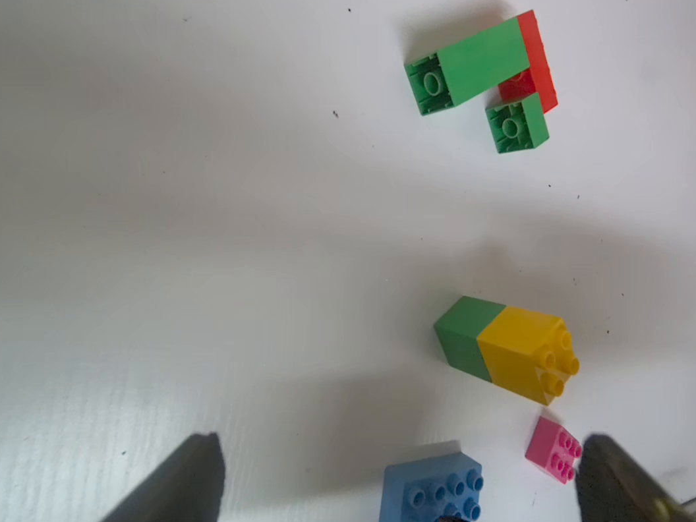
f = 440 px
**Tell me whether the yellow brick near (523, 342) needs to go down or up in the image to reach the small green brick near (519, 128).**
up

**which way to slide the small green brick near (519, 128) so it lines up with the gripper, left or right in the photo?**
left

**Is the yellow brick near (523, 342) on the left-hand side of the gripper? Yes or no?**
no

